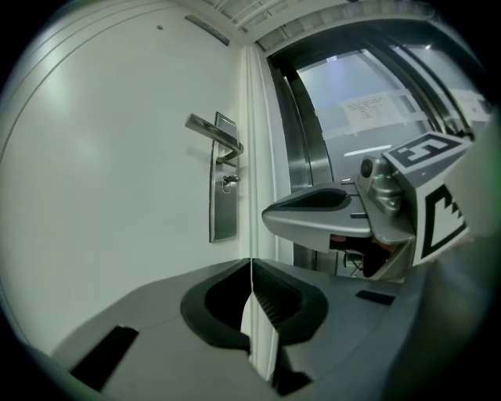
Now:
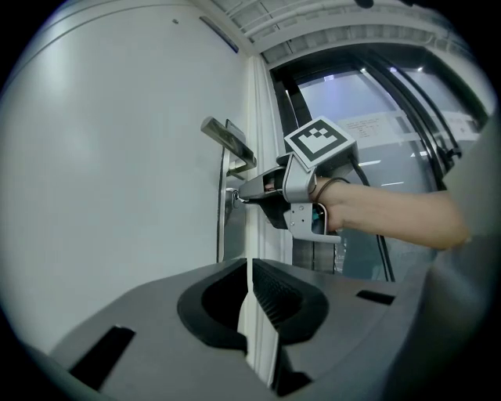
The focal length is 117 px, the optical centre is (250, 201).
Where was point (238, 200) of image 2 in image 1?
[229, 185]
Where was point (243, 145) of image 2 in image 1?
[227, 135]
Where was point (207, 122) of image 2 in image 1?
[189, 118]
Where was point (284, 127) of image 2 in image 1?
[283, 113]
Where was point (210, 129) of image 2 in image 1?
[194, 124]
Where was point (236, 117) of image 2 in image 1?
[226, 108]
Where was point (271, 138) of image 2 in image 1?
[264, 124]
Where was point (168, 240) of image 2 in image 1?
[165, 220]
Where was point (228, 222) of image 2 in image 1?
[219, 205]
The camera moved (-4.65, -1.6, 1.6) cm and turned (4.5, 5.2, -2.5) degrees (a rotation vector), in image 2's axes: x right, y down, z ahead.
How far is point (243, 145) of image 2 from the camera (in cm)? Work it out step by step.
Same point in image 1: (227, 135)
Lens distortion: too large to triangulate
Estimated depth ≈ 18.7 cm
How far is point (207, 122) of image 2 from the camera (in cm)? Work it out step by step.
Same point in image 1: (189, 118)
Lens distortion: too large to triangulate
Estimated depth ≈ 13.0 cm
